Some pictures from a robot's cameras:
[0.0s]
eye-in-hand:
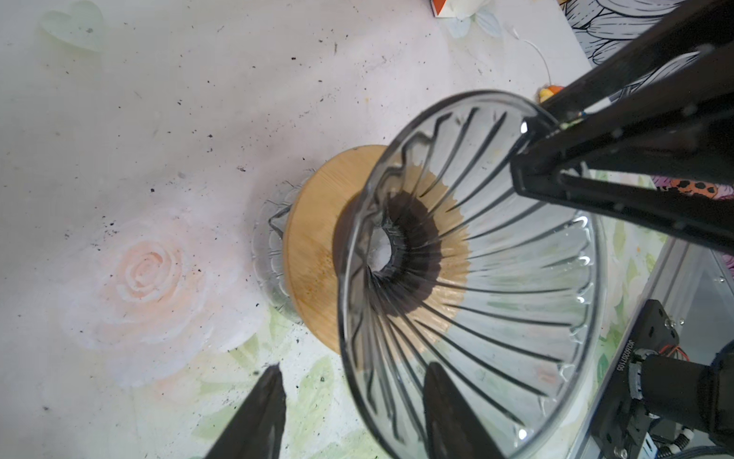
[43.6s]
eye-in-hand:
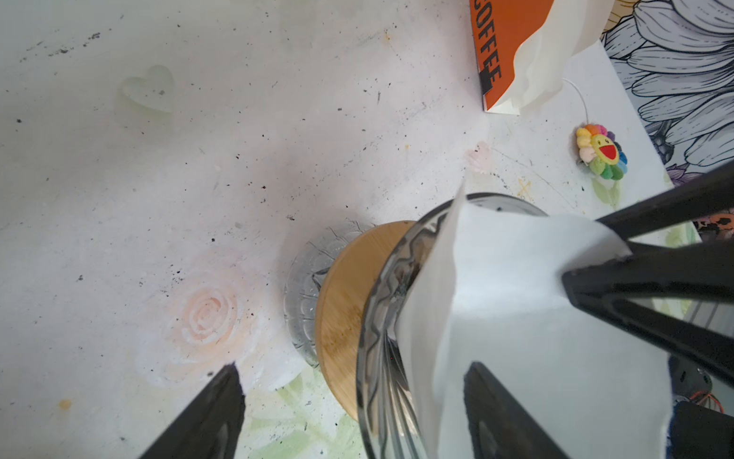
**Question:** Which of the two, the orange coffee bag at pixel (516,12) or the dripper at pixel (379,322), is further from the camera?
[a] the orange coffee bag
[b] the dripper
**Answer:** a

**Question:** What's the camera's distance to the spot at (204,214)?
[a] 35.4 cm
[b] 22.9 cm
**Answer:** b

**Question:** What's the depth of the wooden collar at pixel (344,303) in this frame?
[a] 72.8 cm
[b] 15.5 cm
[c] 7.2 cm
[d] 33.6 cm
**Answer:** b

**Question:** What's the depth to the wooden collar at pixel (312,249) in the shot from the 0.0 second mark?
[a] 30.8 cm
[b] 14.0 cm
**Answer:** b

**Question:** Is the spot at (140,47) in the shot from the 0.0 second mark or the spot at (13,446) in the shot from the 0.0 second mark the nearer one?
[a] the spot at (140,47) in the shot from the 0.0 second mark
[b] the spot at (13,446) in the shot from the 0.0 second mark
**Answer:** b

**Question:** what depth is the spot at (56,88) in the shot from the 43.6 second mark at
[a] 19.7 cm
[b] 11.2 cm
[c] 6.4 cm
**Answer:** a

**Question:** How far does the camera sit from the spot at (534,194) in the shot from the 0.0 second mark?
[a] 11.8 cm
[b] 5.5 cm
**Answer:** a

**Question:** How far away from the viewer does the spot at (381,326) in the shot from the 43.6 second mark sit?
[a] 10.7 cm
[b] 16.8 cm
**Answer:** a

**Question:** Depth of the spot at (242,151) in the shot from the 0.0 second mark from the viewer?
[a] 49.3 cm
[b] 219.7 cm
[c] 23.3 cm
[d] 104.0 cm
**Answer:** c

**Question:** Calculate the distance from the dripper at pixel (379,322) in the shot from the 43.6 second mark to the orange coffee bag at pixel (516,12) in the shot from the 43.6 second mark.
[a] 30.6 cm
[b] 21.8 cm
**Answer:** a

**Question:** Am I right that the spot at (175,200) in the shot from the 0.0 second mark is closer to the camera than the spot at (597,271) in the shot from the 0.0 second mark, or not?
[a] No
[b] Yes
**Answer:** a

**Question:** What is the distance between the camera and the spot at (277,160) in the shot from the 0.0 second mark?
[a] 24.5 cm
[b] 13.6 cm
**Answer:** a

